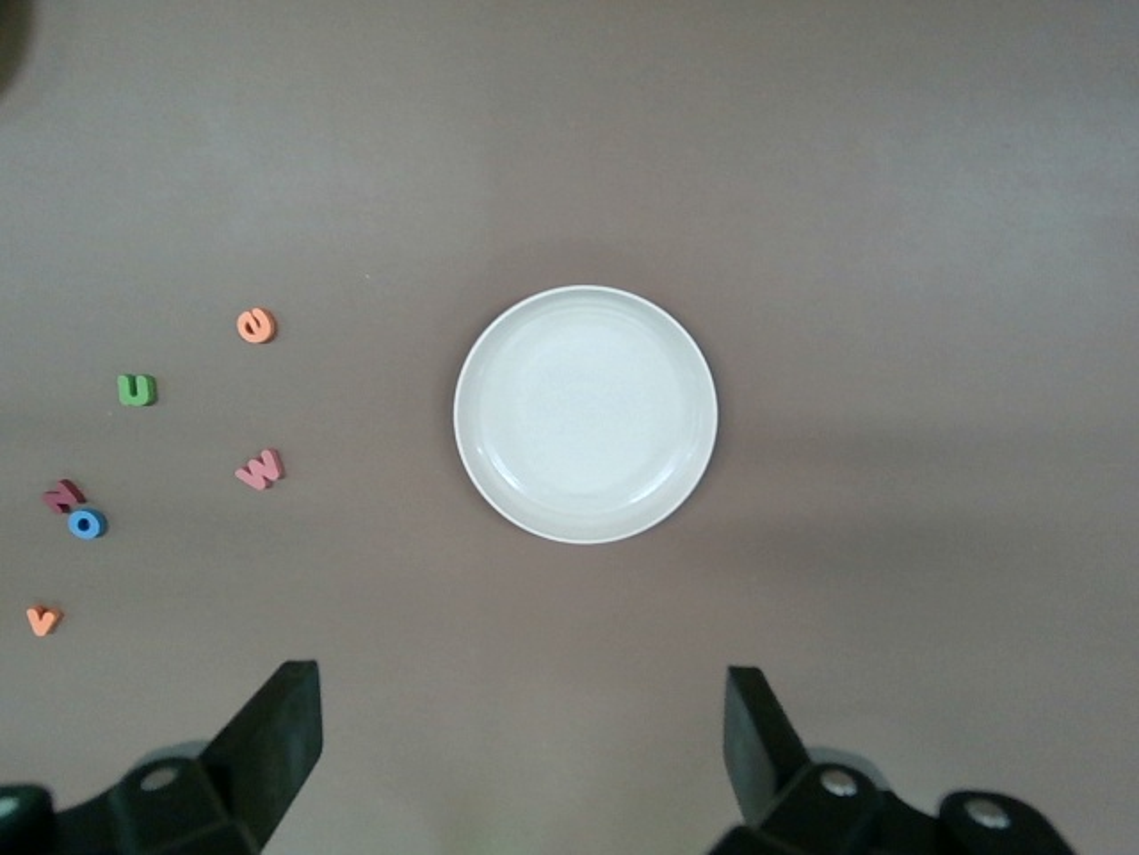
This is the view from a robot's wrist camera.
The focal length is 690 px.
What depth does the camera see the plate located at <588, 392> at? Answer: 21.0 in
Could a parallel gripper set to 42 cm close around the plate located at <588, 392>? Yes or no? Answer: Yes
